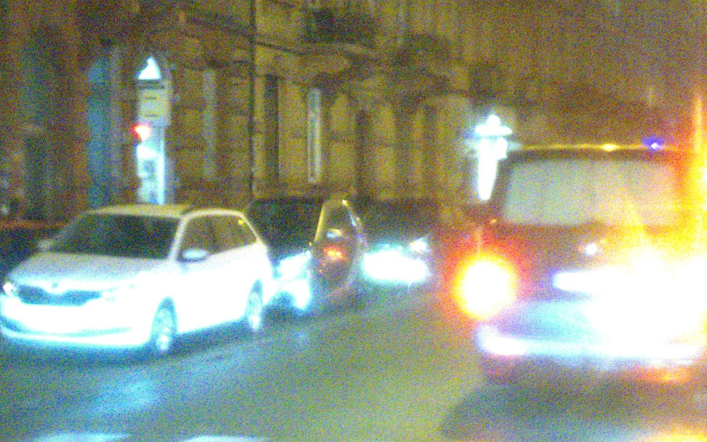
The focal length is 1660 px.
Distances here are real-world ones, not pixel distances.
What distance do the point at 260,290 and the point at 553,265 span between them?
674 centimetres

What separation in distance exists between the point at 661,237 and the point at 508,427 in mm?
2303

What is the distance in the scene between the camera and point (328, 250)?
21.1 metres

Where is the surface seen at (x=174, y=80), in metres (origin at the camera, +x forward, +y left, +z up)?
(25.99, 2.80, 2.18)

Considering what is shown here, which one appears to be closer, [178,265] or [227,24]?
[178,265]

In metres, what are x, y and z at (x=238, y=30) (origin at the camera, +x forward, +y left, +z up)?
(30.07, 2.09, 3.42)

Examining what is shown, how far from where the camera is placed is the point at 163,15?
2593 cm

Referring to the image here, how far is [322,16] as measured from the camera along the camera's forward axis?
3411 centimetres

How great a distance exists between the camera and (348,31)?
116 feet

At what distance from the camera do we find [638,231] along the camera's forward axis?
12125 millimetres

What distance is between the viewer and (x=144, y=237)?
16.4 m

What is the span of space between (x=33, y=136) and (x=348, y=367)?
945cm

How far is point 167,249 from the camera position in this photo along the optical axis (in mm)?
16529

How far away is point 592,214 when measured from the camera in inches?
483

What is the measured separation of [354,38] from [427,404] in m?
22.2

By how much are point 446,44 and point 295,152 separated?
8461 mm

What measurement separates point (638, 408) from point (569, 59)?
4899 centimetres

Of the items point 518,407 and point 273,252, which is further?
point 273,252

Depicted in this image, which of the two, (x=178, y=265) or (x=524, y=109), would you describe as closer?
(x=178, y=265)

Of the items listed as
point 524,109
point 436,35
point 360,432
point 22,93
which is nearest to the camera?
point 360,432

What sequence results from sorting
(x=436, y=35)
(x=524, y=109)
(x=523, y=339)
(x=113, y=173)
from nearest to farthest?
(x=523, y=339) < (x=113, y=173) < (x=436, y=35) < (x=524, y=109)

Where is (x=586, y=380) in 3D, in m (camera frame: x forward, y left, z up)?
(12.19, -1.70, -1.16)

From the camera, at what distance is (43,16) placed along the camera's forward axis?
900 inches
